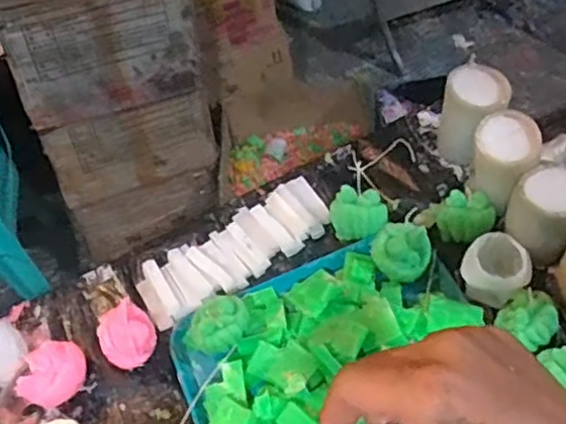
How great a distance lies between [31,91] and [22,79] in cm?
2.7

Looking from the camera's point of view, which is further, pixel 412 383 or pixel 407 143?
pixel 407 143

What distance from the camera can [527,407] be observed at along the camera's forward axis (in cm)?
29.3

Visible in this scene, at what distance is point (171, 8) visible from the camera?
1272 millimetres

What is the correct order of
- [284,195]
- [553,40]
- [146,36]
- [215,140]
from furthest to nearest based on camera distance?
[553,40] > [215,140] > [146,36] > [284,195]

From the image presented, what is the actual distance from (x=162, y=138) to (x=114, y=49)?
249 millimetres

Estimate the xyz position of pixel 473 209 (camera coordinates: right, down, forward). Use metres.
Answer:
(0.234, -0.003, 0.815)

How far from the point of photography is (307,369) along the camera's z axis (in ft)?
2.391

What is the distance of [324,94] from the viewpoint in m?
1.694

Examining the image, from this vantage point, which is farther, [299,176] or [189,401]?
[299,176]

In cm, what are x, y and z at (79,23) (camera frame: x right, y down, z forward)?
(-36.8, -34.1, 122.3)

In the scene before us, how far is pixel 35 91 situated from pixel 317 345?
827mm

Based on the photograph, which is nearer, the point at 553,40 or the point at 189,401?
the point at 189,401

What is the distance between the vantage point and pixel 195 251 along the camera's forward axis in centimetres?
85.9

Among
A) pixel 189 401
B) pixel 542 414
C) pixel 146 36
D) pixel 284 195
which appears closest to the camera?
pixel 542 414

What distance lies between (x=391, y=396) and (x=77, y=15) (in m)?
1.094

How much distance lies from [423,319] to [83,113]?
86.5cm

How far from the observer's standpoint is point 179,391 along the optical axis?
30.58 inches

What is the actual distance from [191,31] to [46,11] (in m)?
0.265

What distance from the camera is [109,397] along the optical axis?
0.790m

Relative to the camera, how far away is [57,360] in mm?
770

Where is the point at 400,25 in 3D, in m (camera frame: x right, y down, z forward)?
(0.346, -0.548, 1.959)

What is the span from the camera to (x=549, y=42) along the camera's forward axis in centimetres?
197.6
